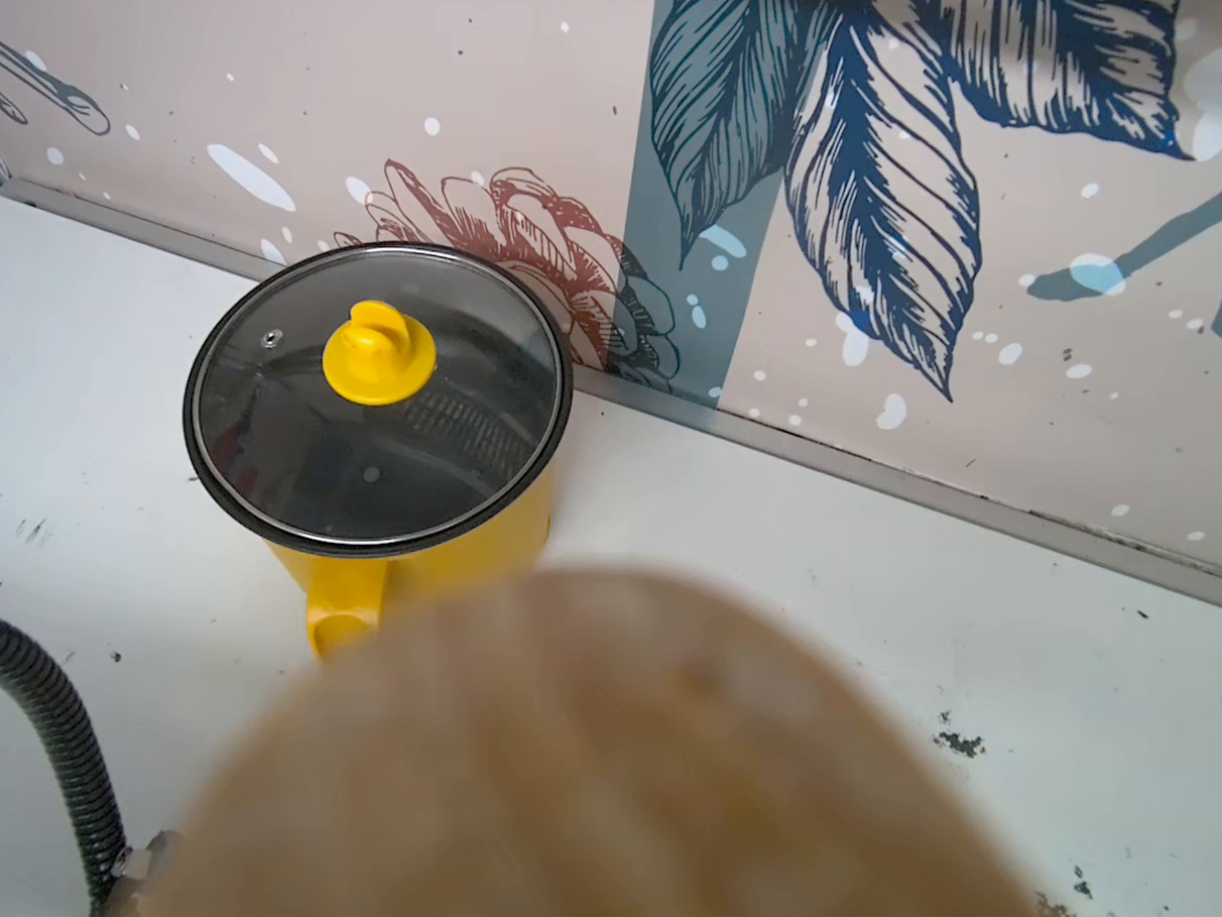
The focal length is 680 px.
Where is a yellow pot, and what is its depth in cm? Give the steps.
Location: (378, 386)
Endpoints: (216, 498), (566, 351)
Apparent size = √((566 - 216)² + (498 - 351)²) = 380 px
Physical size ≈ 16.6 cm
Depth = focal length · physical size / apparent size = 680 · 16.6 / 380 = 29.7 cm
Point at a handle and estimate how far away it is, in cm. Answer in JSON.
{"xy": [345, 588], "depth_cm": 27.2}
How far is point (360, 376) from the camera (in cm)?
29.6
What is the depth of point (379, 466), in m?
0.290
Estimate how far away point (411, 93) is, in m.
0.403
